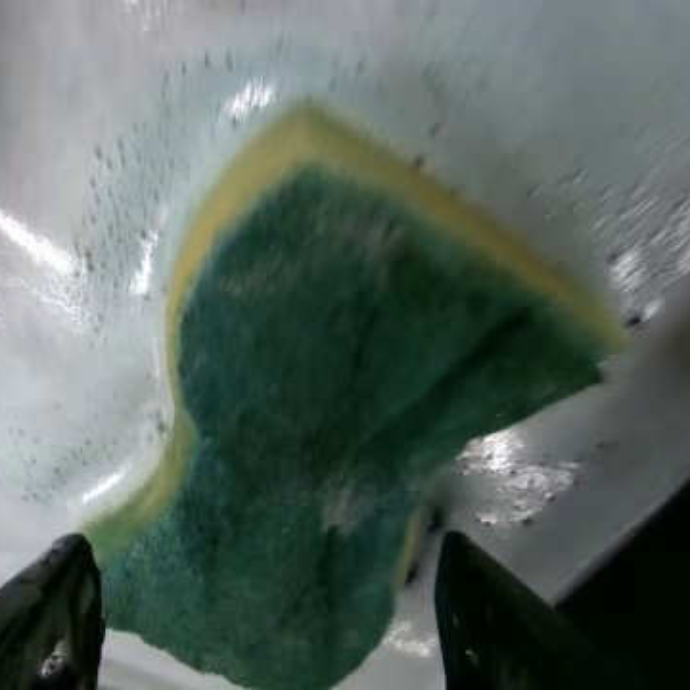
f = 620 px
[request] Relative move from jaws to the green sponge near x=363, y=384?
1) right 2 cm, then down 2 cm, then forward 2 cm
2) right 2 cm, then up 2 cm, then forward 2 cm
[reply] 2) right 2 cm, then up 2 cm, then forward 2 cm
